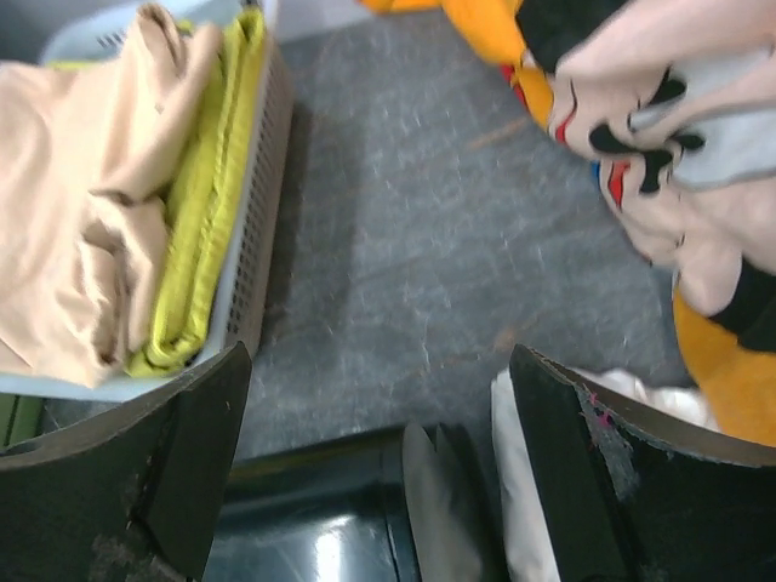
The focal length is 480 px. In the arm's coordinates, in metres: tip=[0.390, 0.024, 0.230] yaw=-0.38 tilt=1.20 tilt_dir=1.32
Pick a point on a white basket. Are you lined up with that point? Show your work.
White basket: pixel (240, 294)
Going straight down, the gripper lands at: (477, 408)
Gap right in the picture ≈ -0.152 m
Gap up in the picture ≈ 0.079 m
Picture right, in the arm's axes = (cos(yaw), sin(yaw)) = (cos(-0.38), sin(-0.38)) = (0.929, -0.371)
Picture up, in the arm's axes = (-sin(yaw), cos(yaw)) = (0.371, 0.929)
Move = gap right * picture right + gap up * picture up = -0.152 * (0.929, -0.371) + 0.079 * (0.371, 0.929) = (-0.112, 0.130) m
New position = tip + move = (0.390, 0.024) + (-0.112, 0.130) = (0.278, 0.154) m
Length of the move = sqrt((-0.112)^2 + 0.130^2) = 0.172 m
Lined up (within 0.02 m)? 0.172 >= 0.02, so no
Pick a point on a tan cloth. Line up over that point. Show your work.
Tan cloth: pixel (92, 140)
Going straight down, the gripper lands at: (477, 408)
Gap right in the picture ≈ -0.268 m
Gap up in the picture ≈ 0.205 m
Picture right, in the arm's axes = (cos(yaw), sin(yaw)) = (cos(-0.38), sin(-0.38)) = (0.929, -0.371)
Picture up, in the arm's axes = (-sin(yaw), cos(yaw)) = (0.371, 0.929)
Move = gap right * picture right + gap up * picture up = -0.268 * (0.929, -0.371) + 0.205 * (0.371, 0.929) = (-0.173, 0.290) m
New position = tip + move = (0.390, 0.024) + (-0.173, 0.290) = (0.217, 0.314) m
Length of the move = sqrt((-0.173)^2 + 0.290^2) = 0.338 m
Lined up before the move (within 0.02 m)? 0.338 >= 0.02, so no
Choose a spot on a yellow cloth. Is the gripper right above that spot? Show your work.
Yellow cloth: pixel (203, 200)
Going straight down, the gripper lands at: (477, 408)
Gap right in the picture ≈ -0.157 m
Gap up in the picture ≈ 0.132 m
Picture right, in the arm's axes = (cos(yaw), sin(yaw)) = (cos(-0.38), sin(-0.38)) = (0.929, -0.371)
Picture up, in the arm's axes = (-sin(yaw), cos(yaw)) = (0.371, 0.929)
Move = gap right * picture right + gap up * picture up = -0.157 * (0.929, -0.371) + 0.132 * (0.371, 0.929) = (-0.097, 0.181) m
New position = tip + move = (0.390, 0.024) + (-0.097, 0.181) = (0.293, 0.205) m
Length of the move = sqrt((-0.097)^2 + 0.181^2) = 0.205 m
Lined up (within 0.02 m)? 0.205 >= 0.02, so no
